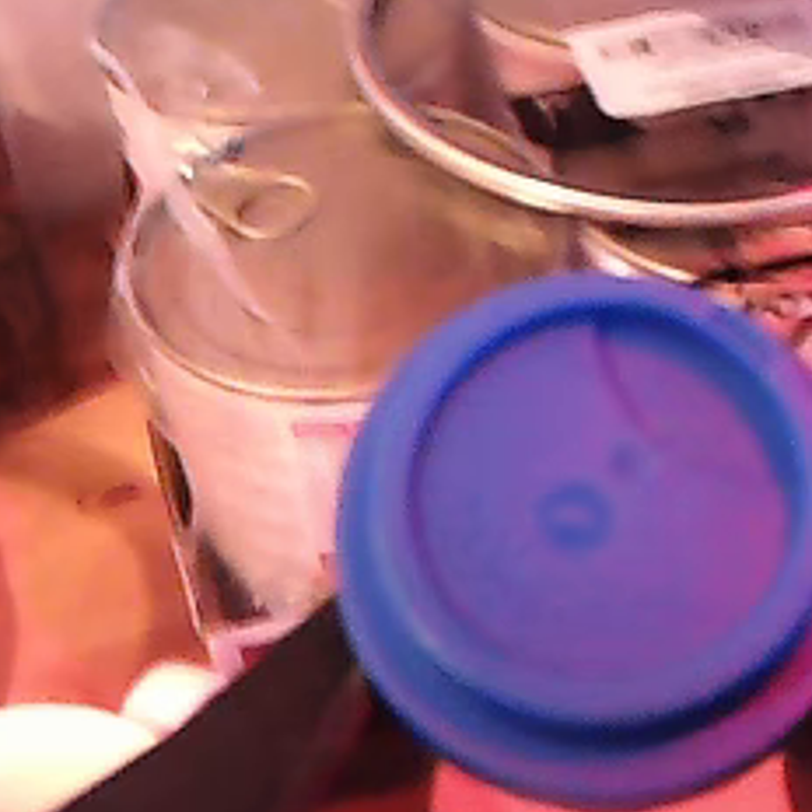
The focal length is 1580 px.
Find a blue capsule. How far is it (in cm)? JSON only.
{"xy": [603, 533], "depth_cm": 9.2}
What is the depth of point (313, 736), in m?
0.093
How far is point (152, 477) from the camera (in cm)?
46.6
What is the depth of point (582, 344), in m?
0.099
